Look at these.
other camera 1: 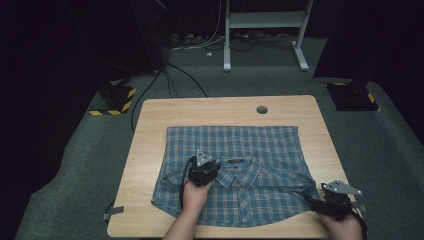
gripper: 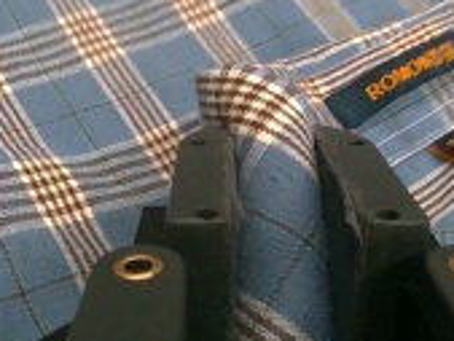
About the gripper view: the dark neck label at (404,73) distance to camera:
16 cm
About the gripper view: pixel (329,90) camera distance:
15 cm
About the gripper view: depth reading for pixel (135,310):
6 cm
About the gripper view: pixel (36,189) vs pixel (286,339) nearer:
pixel (286,339)
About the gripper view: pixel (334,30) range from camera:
17 cm
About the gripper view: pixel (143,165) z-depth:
15 cm
